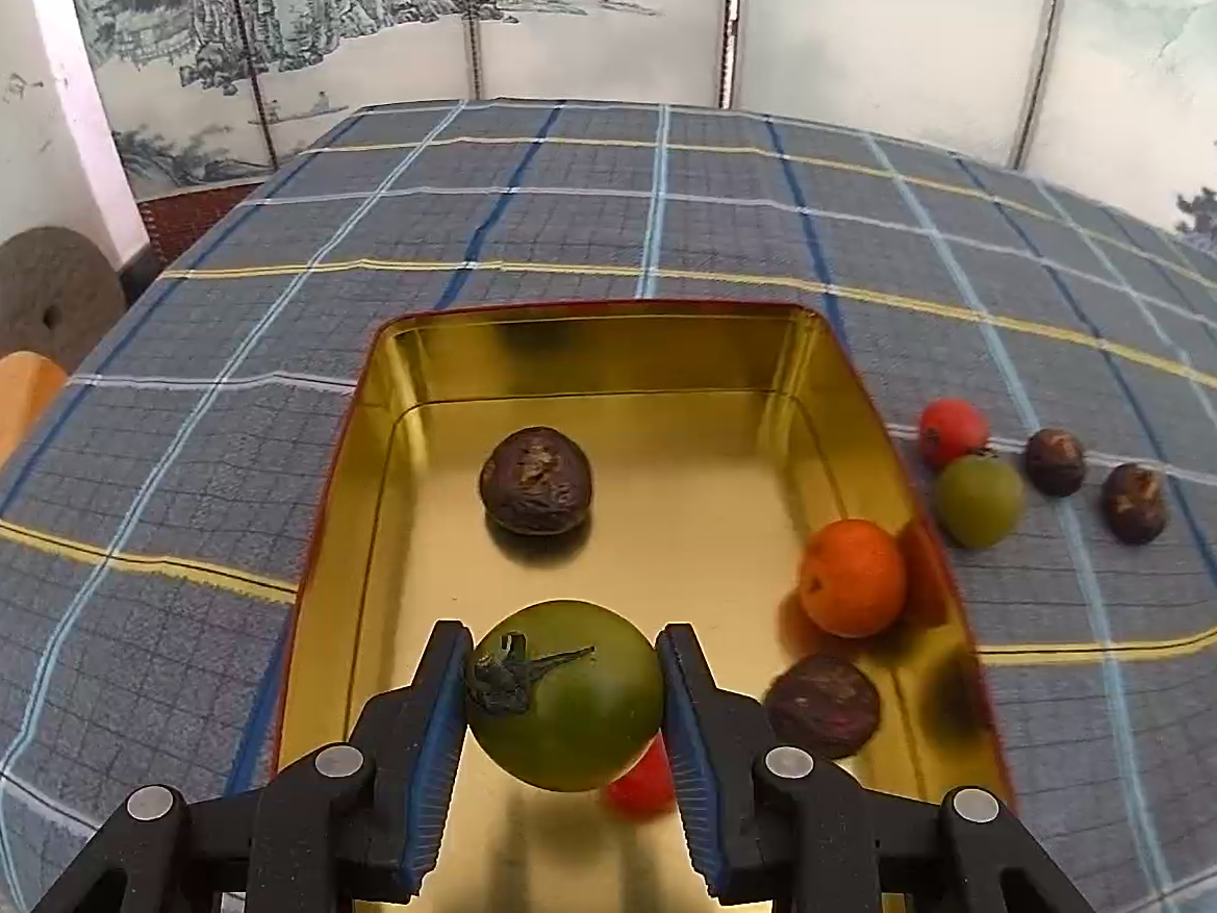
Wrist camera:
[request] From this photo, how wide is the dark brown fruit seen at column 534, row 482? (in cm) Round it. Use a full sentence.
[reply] The width across the dark brown fruit seen at column 534, row 482 works out to 4 cm.
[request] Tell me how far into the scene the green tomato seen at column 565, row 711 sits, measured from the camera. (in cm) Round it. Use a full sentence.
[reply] The camera is separated from the green tomato seen at column 565, row 711 by 10 cm.
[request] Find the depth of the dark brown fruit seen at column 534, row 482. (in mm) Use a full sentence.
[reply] The camera is separated from the dark brown fruit seen at column 534, row 482 by 213 mm.
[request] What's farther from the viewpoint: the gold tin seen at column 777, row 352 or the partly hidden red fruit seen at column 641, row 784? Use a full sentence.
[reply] Of the gold tin seen at column 777, row 352 and the partly hidden red fruit seen at column 641, row 784, the more distant from the viewpoint is the gold tin.
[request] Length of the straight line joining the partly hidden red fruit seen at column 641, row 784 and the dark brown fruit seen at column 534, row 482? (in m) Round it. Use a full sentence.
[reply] distance from the partly hidden red fruit seen at column 641, row 784 to the dark brown fruit seen at column 534, row 482 is roughly 0.10 m
